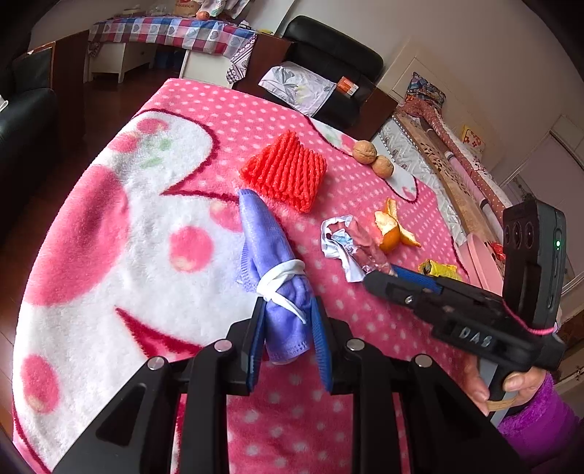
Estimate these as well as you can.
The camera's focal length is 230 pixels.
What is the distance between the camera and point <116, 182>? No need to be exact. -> Approximately 12 cm
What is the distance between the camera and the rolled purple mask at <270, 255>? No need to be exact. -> Approximately 12 cm
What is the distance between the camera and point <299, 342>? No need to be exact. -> Approximately 11 cm
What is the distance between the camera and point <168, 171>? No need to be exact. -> Approximately 15 cm
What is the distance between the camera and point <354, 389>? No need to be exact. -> Approximately 6 cm
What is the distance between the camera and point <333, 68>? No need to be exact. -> Approximately 122 cm
